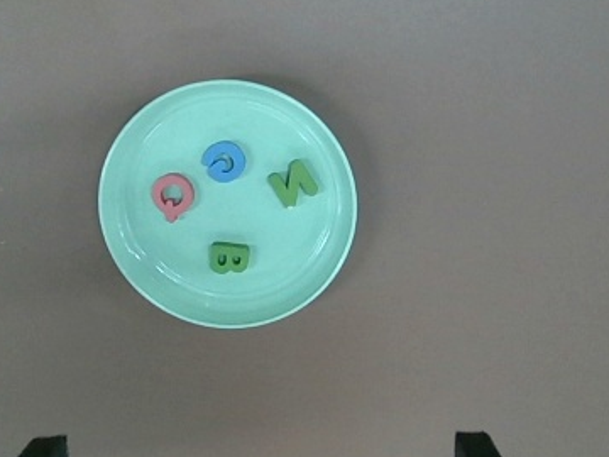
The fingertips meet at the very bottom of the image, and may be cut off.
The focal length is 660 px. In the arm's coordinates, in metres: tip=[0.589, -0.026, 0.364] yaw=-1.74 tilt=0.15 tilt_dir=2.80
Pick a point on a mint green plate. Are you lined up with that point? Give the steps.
Mint green plate: pixel (298, 246)
Where the gripper would land: (297, 163)
Error right in the picture ≈ 0.000 m
Error up in the picture ≈ -0.069 m
Picture right, in the arm's axes = (cos(yaw), sin(yaw)) = (cos(-1.74), sin(-1.74)) = (-0.168, -0.986)
Picture up, in the arm's axes = (-sin(yaw), cos(yaw)) = (0.986, -0.168)
Move = error right × picture right + error up × picture up = 0.000 × (-0.168, -0.986) + (-0.069) × (0.986, -0.168) = (-0.068, 0.012) m
New position = tip + move = (0.589, -0.026) + (-0.068, 0.012) = (0.521, -0.014) m
Distance to move = √((-0.068)² + 0.012²) = 0.069 m
Lined up (within 0.02 m)? 0.069 ≥ 0.02, so no
